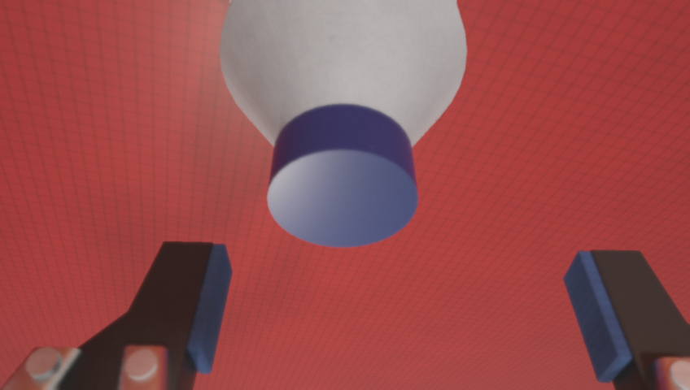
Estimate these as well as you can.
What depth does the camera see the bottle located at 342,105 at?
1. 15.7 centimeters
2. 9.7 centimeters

2

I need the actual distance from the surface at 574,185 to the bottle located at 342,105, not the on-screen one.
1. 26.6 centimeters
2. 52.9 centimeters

1

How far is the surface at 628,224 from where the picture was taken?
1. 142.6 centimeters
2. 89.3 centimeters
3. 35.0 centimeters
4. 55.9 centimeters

3

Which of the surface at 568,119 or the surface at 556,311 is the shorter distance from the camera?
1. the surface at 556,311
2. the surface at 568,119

2

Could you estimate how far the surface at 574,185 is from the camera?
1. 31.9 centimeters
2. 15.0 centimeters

1

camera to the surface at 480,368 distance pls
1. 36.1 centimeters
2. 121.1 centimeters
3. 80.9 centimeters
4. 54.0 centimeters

4

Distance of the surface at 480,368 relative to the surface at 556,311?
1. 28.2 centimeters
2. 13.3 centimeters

2

